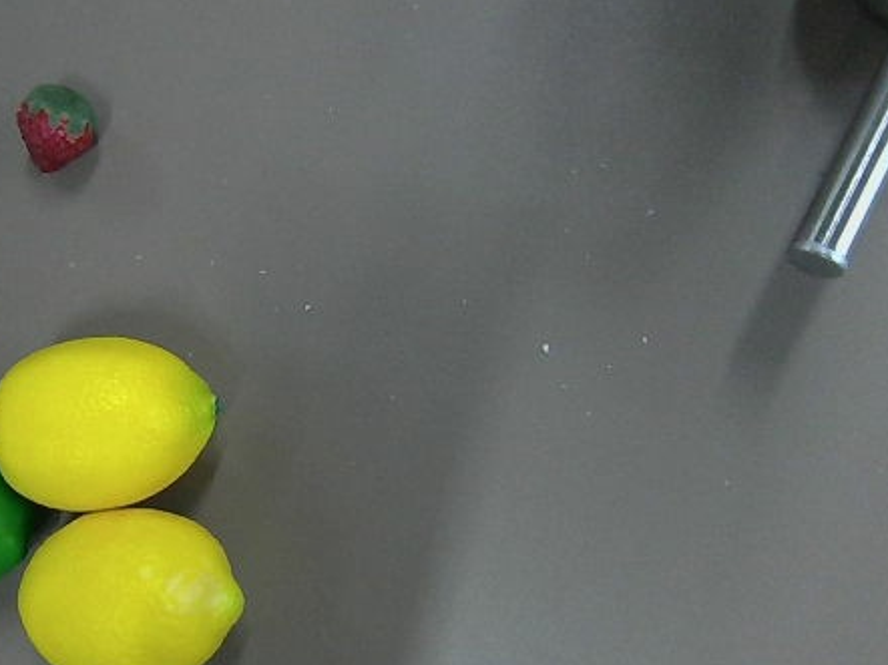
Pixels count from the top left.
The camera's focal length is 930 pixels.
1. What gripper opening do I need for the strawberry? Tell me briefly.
The real-world width of the strawberry is close to 3.1 cm.
